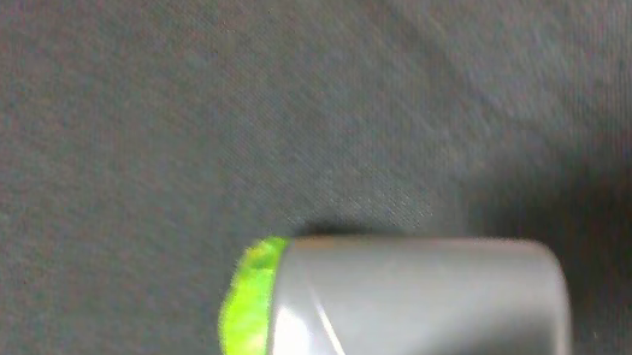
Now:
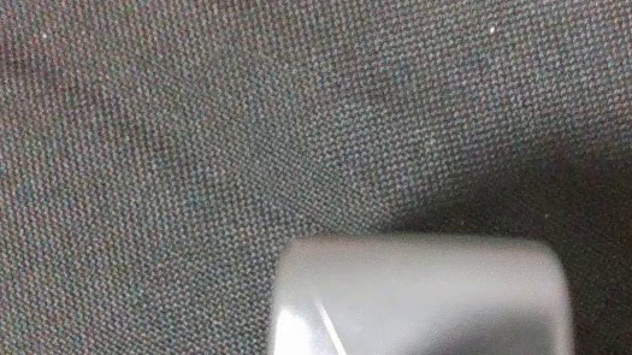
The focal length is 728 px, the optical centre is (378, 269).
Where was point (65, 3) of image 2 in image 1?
out of view
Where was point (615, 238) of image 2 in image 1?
out of view
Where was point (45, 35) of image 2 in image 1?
out of view
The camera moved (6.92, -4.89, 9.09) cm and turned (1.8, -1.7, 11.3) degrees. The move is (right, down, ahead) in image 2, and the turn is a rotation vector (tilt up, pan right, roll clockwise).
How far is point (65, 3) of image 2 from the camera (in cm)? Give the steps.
In image 1: out of view, so can't triangulate
Estimated depth ~ 19.8 cm
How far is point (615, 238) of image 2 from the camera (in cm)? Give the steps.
In image 1: out of view, so can't triangulate
Estimated depth ~ 18.7 cm
